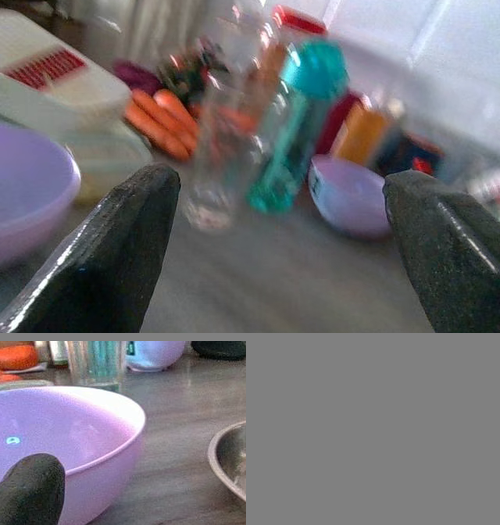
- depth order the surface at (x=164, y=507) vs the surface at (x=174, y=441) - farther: the surface at (x=174, y=441)
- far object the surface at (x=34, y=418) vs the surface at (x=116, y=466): the surface at (x=34, y=418)
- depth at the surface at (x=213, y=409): 38.1 cm
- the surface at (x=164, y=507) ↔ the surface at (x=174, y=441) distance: 9.9 cm
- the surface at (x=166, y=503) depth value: 21.6 cm
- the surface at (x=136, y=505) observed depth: 21.6 cm
